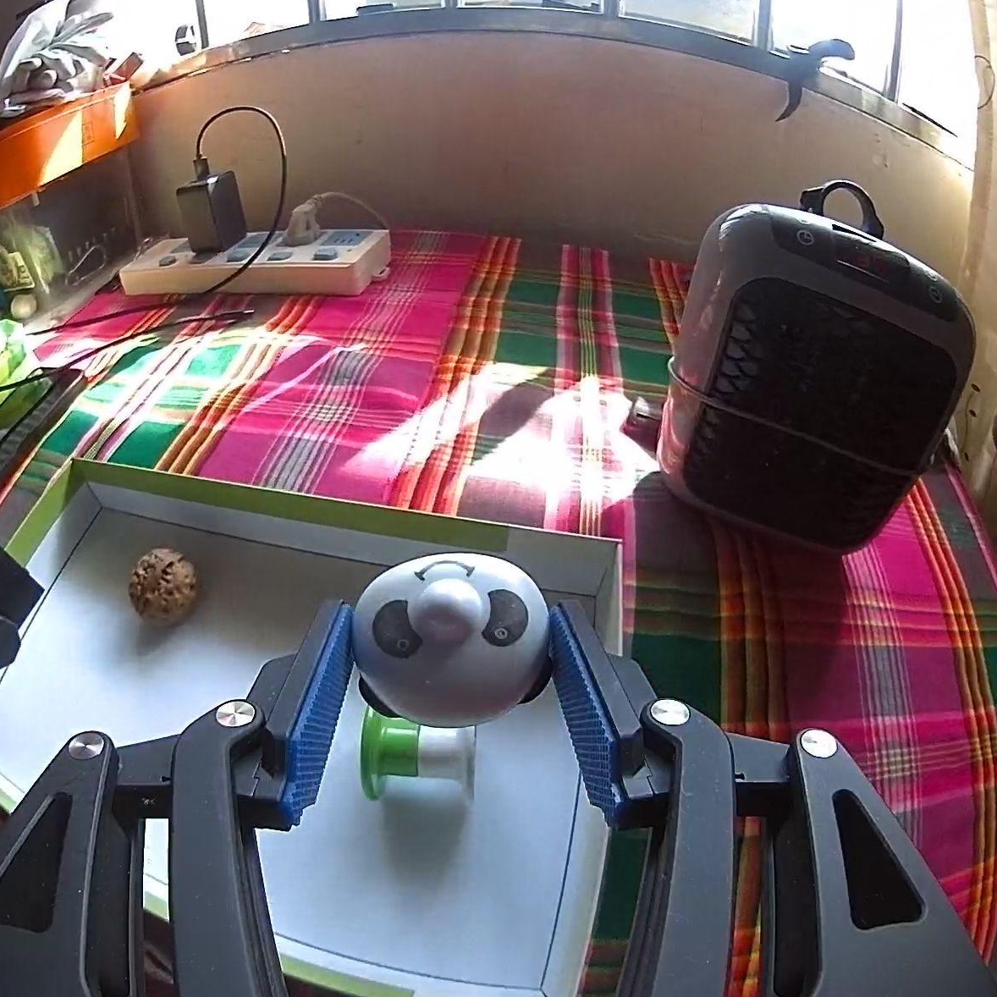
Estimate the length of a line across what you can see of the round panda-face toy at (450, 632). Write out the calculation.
Real size ≈ 3.9 cm
Edges: (450, 553), (450, 727)
Size in pixels = 727 - 553 = 174 px
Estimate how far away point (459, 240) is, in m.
0.42
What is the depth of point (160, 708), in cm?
15.6
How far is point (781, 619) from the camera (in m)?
0.17
